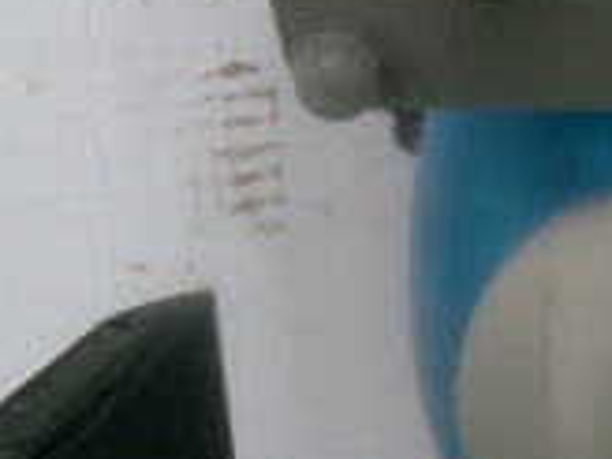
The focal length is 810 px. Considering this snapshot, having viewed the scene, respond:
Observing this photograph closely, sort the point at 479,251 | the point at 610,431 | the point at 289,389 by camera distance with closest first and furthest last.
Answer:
the point at 610,431
the point at 479,251
the point at 289,389

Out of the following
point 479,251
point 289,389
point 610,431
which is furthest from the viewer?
point 289,389

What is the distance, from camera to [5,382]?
393 millimetres

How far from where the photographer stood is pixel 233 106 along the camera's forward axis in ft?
1.167

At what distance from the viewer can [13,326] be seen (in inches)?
15.34

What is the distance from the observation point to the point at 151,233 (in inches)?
14.55

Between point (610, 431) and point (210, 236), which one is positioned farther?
point (210, 236)

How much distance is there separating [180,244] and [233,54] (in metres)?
0.083

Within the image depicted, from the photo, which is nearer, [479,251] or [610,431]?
[610,431]

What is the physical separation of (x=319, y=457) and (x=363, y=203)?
113 mm

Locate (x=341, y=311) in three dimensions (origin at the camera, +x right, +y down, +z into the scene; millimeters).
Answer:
(16, 35, 351)

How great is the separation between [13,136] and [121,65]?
5.7 cm

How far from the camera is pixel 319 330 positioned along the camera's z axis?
0.354 metres

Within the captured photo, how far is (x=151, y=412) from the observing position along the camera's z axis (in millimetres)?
86

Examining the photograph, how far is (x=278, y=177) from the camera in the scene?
35.3cm

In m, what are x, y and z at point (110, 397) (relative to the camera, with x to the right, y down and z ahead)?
(-0.018, 0.016, 0.080)

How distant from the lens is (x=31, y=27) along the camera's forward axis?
14.75 inches

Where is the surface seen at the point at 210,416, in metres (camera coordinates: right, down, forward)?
(-0.011, 0.022, 0.101)

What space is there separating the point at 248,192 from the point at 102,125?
6.7 centimetres

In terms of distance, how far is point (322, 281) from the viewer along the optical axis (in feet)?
1.156

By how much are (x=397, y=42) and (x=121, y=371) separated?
41mm
